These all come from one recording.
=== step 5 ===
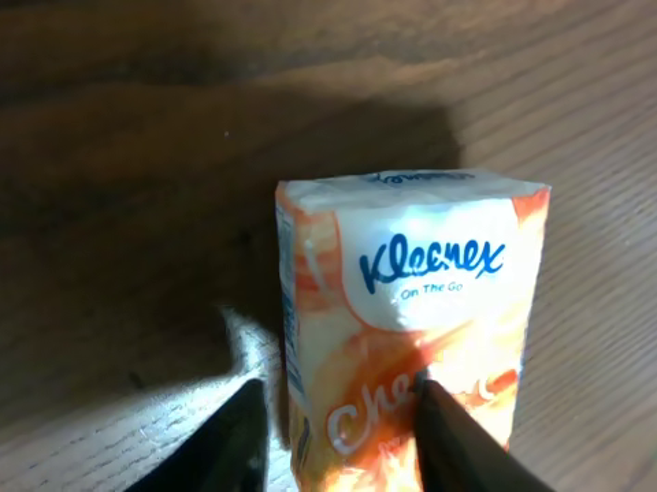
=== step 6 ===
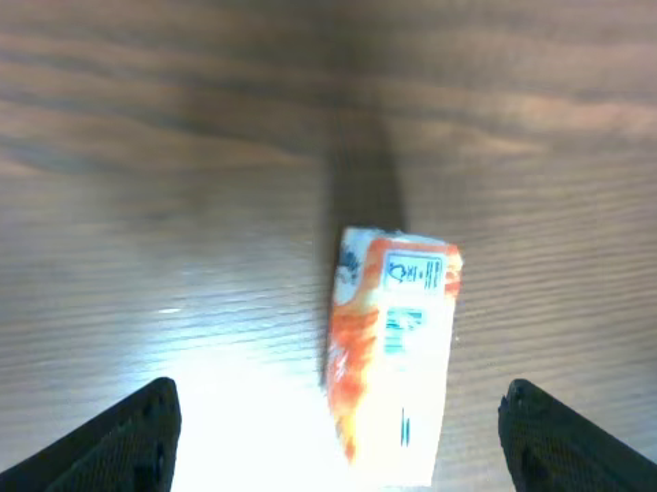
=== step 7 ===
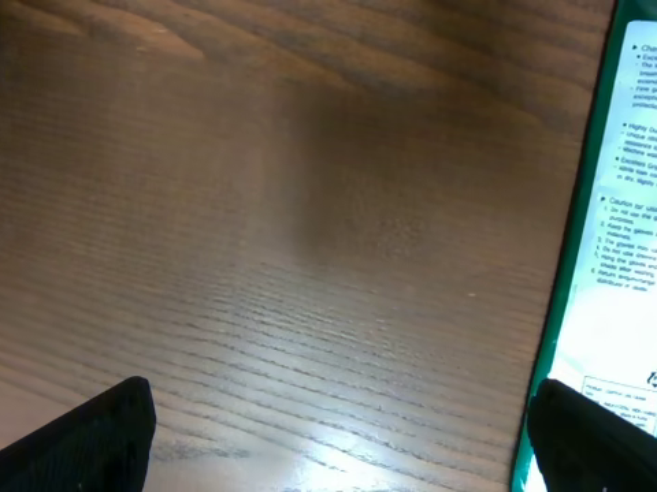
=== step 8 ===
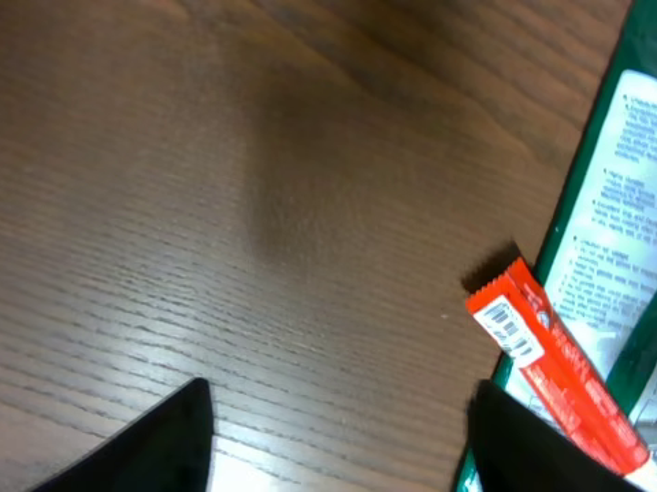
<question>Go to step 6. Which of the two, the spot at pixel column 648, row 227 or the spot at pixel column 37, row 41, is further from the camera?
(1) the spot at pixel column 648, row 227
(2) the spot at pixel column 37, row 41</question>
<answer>(1) the spot at pixel column 648, row 227</answer>
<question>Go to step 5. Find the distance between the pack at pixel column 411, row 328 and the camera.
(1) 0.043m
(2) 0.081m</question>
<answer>(2) 0.081m</answer>
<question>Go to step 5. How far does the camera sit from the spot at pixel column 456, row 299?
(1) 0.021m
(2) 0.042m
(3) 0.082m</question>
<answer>(3) 0.082m</answer>
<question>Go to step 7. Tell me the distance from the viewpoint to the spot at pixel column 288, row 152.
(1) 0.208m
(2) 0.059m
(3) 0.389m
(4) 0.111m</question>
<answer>(1) 0.208m</answer>
